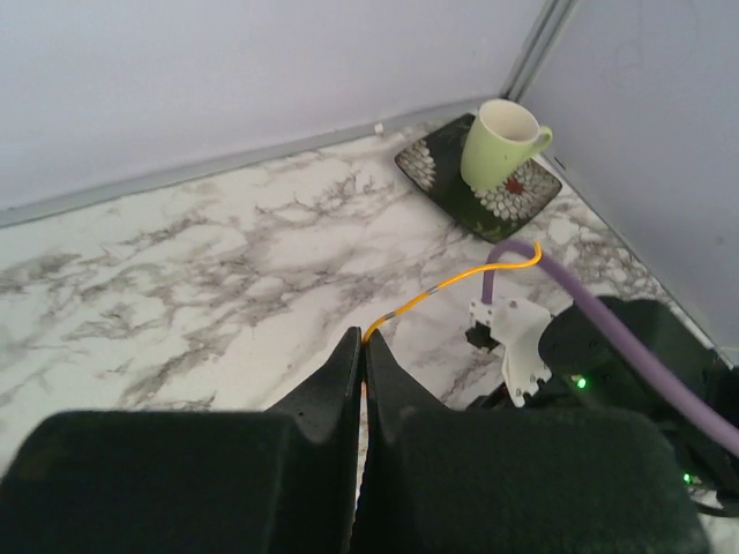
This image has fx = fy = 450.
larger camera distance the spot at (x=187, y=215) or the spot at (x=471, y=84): spot at (x=471, y=84)
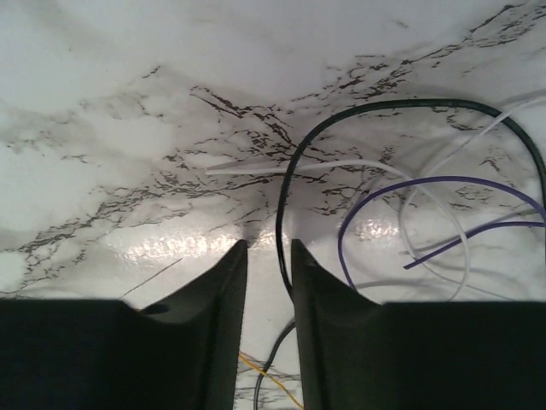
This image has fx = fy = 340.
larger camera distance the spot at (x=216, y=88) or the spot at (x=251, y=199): spot at (x=251, y=199)
